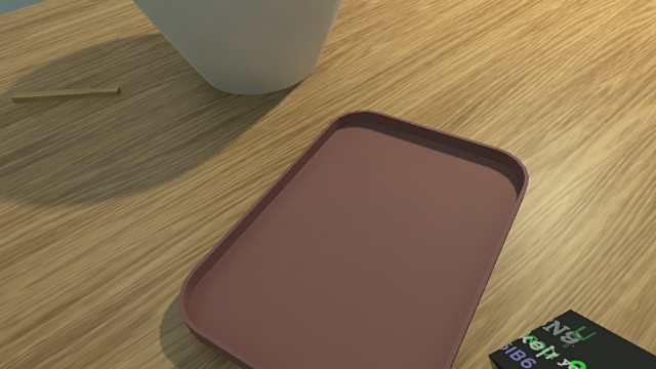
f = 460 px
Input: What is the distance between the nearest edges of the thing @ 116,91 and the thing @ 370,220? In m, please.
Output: 0.24
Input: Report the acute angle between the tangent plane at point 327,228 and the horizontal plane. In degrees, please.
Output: 0
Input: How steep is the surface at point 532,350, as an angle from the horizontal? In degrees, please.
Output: 29
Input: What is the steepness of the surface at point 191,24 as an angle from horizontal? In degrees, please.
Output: 69
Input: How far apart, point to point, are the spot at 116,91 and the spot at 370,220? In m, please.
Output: 0.32
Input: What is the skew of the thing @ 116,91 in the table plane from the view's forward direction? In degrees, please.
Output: 87
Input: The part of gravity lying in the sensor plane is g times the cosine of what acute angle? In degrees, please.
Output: 45
